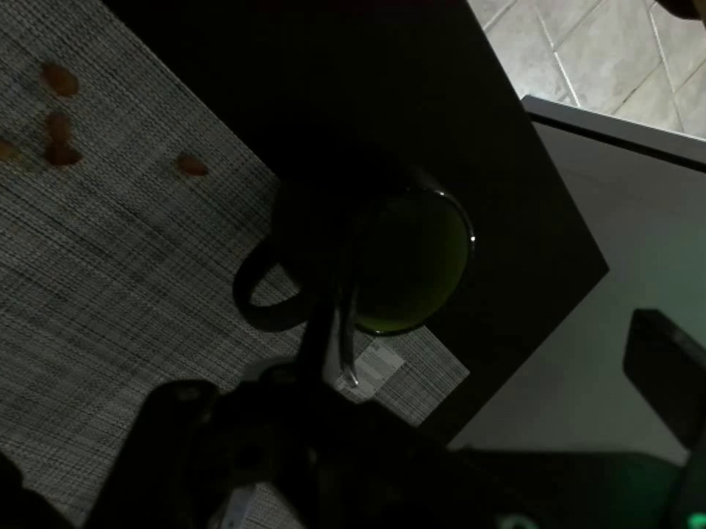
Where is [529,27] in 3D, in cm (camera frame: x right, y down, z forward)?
(41.7, -56.2, 125.9)

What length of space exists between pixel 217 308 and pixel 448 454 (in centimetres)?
30.4

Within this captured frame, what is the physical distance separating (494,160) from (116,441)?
13.49 inches

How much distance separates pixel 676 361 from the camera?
0.423ft

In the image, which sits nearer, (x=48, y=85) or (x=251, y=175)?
(x=48, y=85)

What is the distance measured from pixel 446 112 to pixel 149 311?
0.241 meters

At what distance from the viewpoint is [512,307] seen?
497 mm

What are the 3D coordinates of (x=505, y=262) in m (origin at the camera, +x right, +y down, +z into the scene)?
(0.135, -0.002, 0.469)

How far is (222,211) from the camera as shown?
0.342 meters

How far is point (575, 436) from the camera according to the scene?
1.903 ft

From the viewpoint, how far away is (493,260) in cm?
46.1

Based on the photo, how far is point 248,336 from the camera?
0.389 metres

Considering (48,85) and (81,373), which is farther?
(81,373)

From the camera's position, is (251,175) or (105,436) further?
(105,436)

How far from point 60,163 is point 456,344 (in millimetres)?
338

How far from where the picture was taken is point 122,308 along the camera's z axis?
1.119 ft

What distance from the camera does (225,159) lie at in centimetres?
33.0
